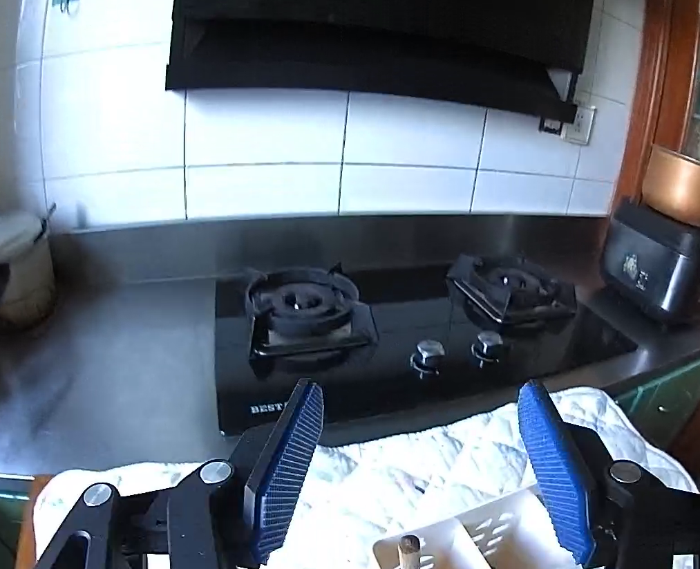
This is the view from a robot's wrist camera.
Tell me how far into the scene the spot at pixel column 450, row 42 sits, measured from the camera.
75.1 centimetres
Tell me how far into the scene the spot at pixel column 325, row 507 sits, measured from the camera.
38.2 centimetres
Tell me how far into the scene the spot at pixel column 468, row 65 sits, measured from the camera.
78.1 centimetres
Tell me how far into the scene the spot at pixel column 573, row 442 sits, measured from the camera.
8.5 centimetres
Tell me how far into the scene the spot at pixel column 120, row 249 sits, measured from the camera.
79.3 centimetres
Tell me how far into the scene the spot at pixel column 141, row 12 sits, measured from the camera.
62.1 centimetres
